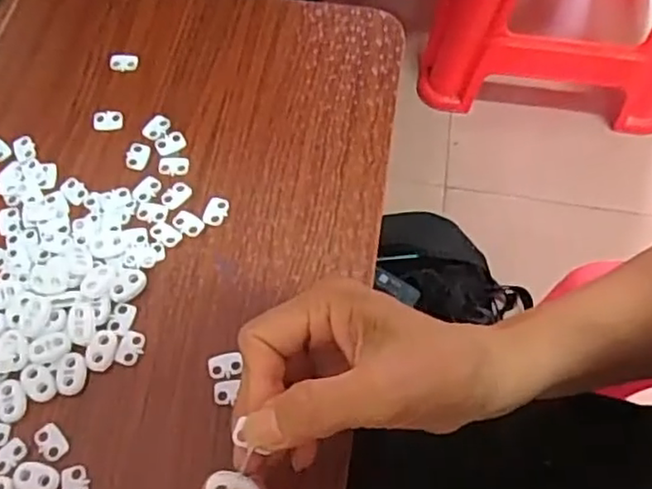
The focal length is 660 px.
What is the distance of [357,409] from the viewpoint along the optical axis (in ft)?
0.853

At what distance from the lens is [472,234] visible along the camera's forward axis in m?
1.018

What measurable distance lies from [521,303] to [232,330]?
0.627 metres

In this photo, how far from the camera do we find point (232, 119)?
1.440 ft

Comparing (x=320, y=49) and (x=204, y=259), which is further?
(x=320, y=49)

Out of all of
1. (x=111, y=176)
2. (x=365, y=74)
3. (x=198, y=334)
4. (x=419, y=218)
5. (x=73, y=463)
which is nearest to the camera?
(x=73, y=463)

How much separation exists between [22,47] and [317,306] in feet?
1.059

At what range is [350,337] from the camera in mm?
284

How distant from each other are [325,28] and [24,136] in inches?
8.70

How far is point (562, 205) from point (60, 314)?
2.756ft

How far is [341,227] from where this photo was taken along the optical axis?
1.326 feet

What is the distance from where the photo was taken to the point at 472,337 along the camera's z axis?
0.292m

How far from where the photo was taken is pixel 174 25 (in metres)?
0.476

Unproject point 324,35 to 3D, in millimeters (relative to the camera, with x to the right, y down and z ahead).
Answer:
(-1, -151, 479)

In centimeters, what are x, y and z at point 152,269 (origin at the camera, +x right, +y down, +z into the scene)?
(-10.1, 1.5, 38.4)

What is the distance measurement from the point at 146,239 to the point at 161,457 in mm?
126

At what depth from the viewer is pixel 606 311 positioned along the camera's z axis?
32.8 cm

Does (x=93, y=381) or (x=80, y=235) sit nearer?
(x=93, y=381)

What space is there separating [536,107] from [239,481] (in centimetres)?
98.9

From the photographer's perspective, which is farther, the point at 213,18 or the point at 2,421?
the point at 213,18

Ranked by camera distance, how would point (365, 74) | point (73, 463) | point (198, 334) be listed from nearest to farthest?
point (73, 463), point (198, 334), point (365, 74)

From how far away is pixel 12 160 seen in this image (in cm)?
41.6

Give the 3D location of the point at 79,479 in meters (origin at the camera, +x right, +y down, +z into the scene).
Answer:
(-0.125, 0.118, 0.331)
